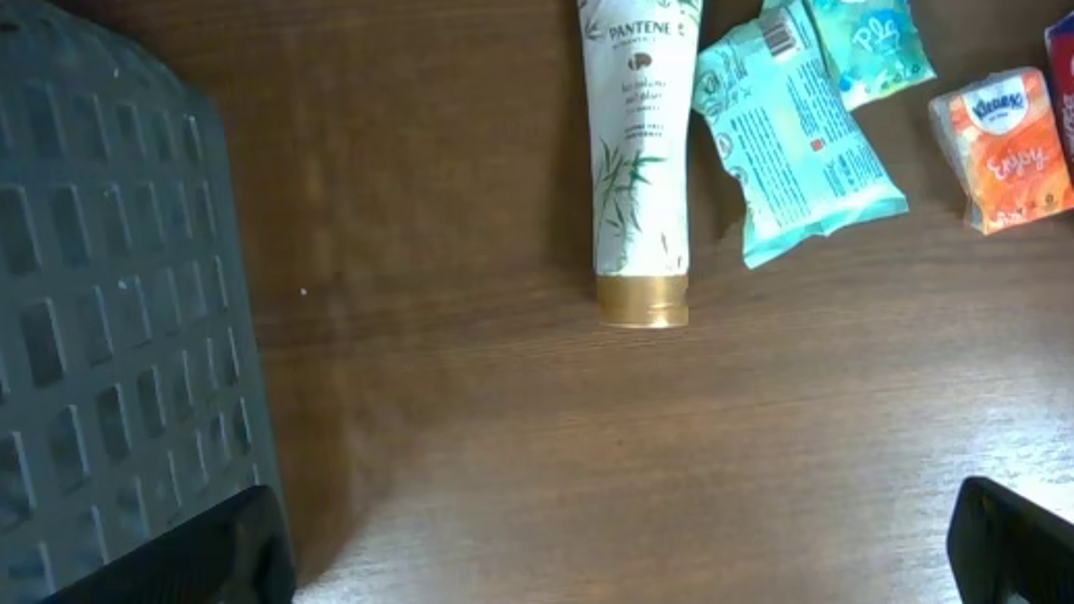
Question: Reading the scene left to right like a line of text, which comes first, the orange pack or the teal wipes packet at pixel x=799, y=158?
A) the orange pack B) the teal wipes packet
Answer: B

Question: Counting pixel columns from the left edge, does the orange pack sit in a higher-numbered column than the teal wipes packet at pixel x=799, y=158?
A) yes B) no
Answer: A

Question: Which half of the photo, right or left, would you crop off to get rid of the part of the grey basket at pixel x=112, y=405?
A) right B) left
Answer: B

